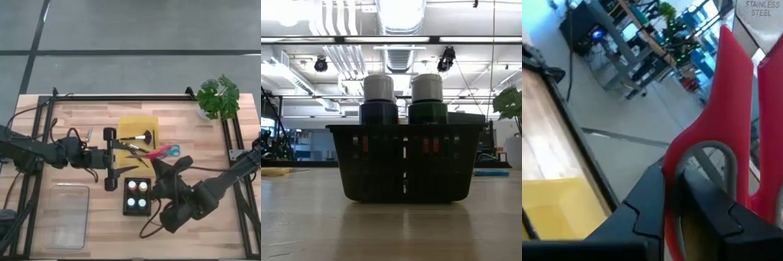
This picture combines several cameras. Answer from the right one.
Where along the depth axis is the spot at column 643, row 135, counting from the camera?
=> Maybe 3604 mm.
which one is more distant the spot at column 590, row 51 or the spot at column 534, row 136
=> The spot at column 590, row 51 is more distant.
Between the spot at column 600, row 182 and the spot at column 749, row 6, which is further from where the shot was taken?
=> The spot at column 600, row 182 is further away.
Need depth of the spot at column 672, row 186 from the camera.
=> About 94 mm from the camera.
